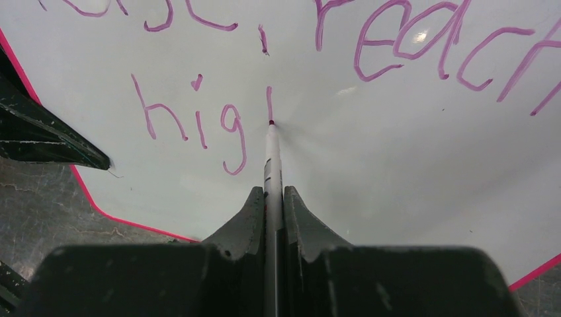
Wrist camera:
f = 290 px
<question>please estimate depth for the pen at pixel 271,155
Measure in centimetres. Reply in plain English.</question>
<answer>The pen at pixel 271,155 appears at a camera distance of 16.2 centimetres.</answer>
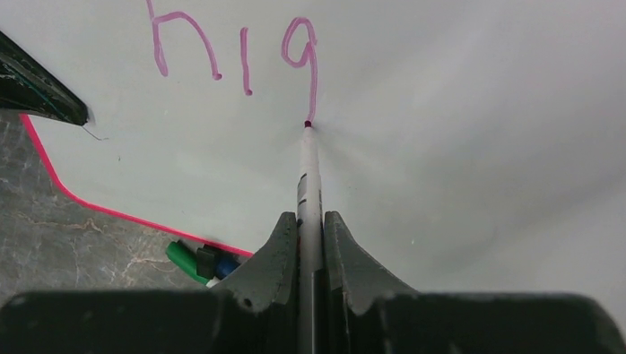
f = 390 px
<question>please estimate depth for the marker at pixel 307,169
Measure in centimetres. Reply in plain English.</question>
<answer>The marker at pixel 307,169 appears at a camera distance of 16.3 centimetres.</answer>
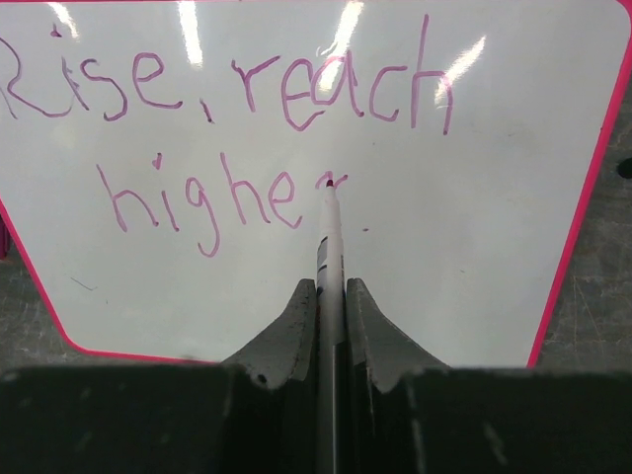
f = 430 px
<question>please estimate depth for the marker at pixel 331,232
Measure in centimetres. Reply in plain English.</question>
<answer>The marker at pixel 331,232 appears at a camera distance of 16.3 centimetres.</answer>
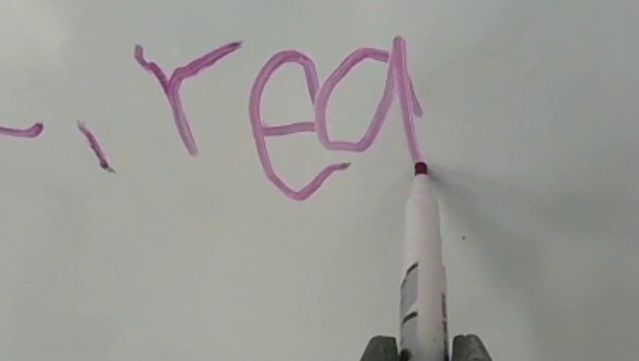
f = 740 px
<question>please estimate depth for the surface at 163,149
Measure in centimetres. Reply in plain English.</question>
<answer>The surface at 163,149 appears at a camera distance of 21.2 centimetres.</answer>
